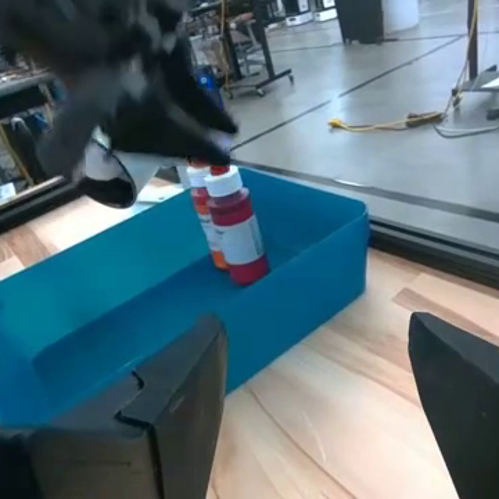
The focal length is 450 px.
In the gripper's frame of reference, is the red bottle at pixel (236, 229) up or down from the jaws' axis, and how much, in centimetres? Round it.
down: 5 centimeters

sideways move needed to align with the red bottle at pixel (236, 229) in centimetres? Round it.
left: 4 centimeters

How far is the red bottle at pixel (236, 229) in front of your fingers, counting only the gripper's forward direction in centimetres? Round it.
25 centimeters

